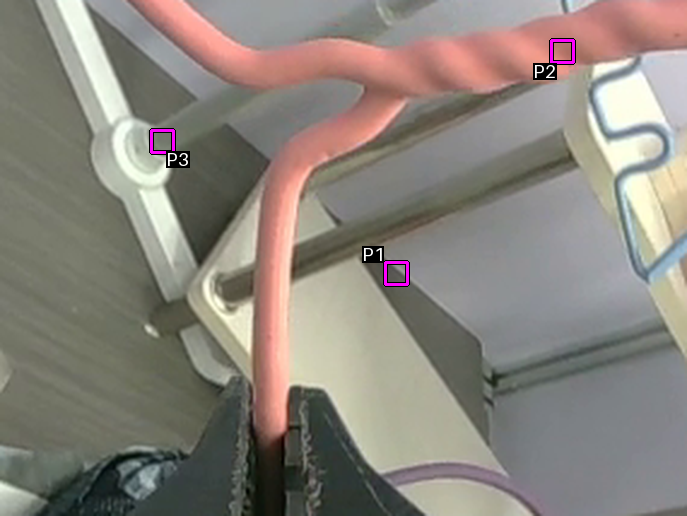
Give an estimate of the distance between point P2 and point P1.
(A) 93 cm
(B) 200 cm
A
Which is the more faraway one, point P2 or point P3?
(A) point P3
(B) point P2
A
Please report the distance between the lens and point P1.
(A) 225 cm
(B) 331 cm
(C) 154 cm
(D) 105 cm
D
